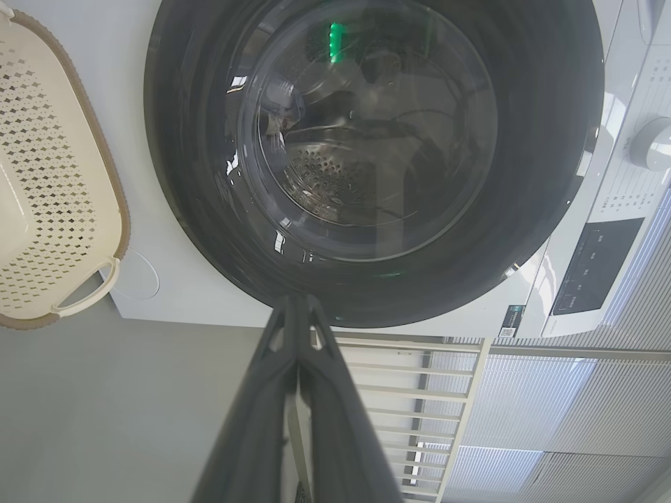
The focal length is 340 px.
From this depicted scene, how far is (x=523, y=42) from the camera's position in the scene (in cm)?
31.8

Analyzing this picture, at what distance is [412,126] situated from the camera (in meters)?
0.40

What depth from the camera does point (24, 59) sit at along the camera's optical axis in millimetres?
329

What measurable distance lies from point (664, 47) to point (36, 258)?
71.8cm

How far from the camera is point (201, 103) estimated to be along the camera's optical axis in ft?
1.17

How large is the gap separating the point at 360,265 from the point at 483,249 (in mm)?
148

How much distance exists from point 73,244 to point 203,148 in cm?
23.5

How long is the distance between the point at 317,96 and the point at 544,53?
22.3 centimetres

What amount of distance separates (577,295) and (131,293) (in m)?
0.67

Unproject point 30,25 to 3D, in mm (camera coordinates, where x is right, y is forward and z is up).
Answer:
(-305, 300, 228)

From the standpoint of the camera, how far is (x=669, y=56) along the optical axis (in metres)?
0.31

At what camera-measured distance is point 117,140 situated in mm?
411

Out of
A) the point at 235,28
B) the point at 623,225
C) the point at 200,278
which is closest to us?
the point at 235,28

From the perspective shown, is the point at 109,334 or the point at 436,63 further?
the point at 109,334

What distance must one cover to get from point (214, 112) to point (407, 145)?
0.23 m

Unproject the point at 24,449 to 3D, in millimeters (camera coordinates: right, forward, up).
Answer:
(-420, 419, -270)

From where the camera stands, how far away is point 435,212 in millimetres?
431

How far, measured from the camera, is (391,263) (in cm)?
45.4

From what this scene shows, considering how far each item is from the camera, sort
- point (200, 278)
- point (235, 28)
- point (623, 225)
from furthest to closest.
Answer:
1. point (200, 278)
2. point (623, 225)
3. point (235, 28)

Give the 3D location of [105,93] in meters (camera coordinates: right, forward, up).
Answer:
(-0.277, 0.381, 0.191)

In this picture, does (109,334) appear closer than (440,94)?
No

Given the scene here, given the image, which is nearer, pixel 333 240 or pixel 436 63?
pixel 436 63

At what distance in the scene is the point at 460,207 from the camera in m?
0.42
